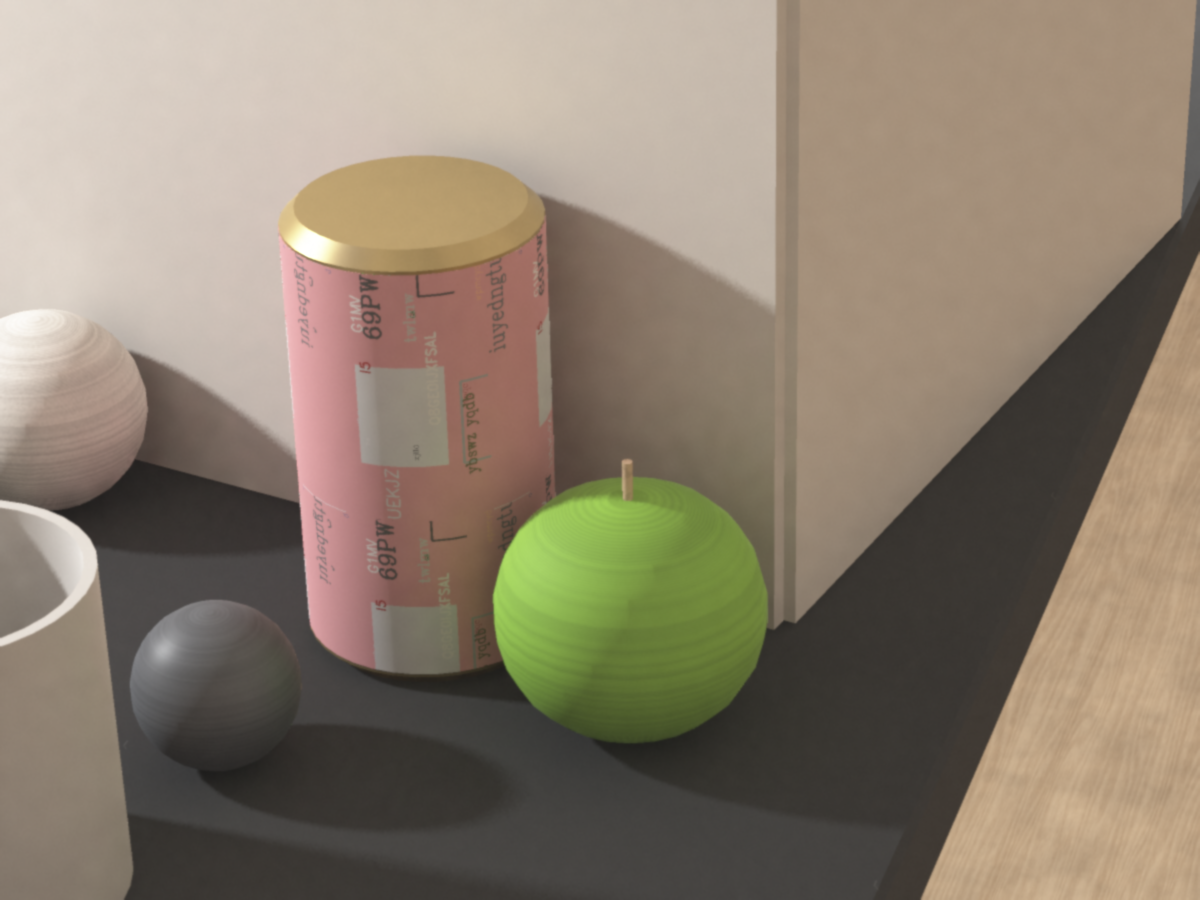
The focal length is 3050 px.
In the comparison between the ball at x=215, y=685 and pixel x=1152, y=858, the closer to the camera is the ball at x=215, y=685.
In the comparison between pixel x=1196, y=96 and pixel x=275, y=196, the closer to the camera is pixel x=275, y=196.
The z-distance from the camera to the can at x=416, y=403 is 74 centimeters.
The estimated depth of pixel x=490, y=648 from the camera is 78 centimeters.
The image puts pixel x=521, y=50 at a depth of 76 centimeters.
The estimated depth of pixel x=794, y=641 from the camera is 80 centimeters.
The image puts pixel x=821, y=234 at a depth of 76 centimeters.
